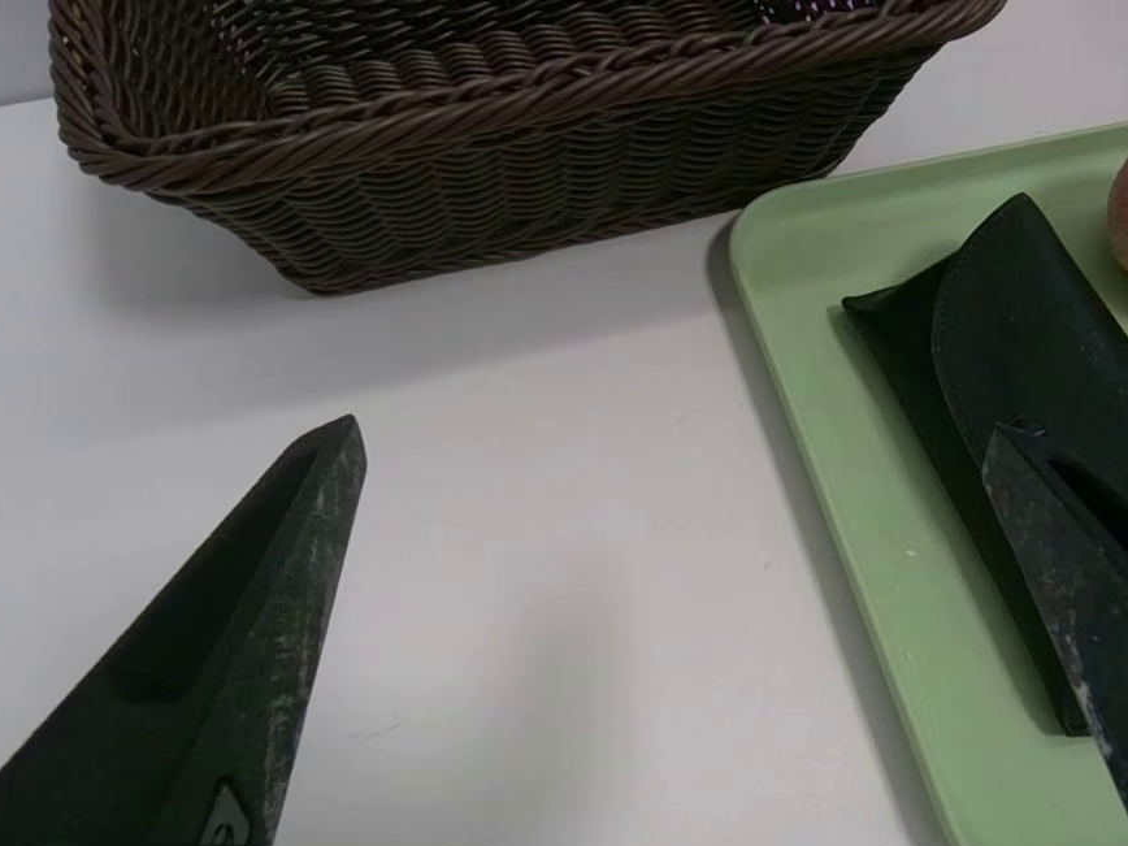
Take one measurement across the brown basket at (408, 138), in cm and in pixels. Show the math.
True size ≈ 26.4 cm
Edge pixels: (68, 146), (851, 146)
Apparent size = 851 − 68 = 783 px
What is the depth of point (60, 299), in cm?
34.2
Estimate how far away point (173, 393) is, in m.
0.32
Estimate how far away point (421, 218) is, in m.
0.29
